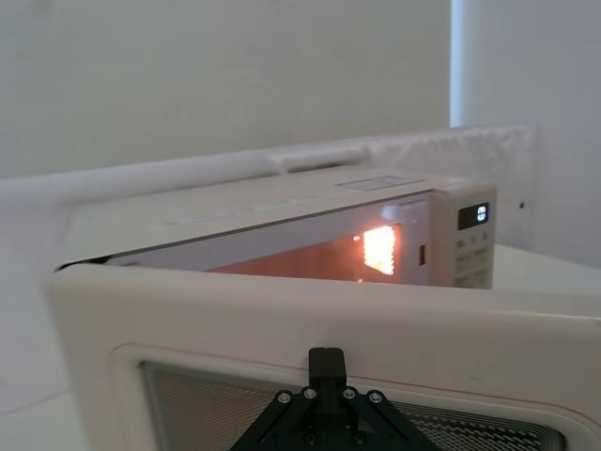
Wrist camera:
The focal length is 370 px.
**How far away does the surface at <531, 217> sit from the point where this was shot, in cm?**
It's about 95.9 cm away.

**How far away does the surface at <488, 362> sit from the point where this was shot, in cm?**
It's about 16.2 cm away.

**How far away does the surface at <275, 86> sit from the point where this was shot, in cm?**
It's about 70.0 cm away.

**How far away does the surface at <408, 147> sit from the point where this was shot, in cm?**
It's about 72.8 cm away.

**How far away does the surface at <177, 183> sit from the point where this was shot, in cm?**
It's about 52.7 cm away.

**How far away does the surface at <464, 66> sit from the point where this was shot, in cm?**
It's about 98.0 cm away.

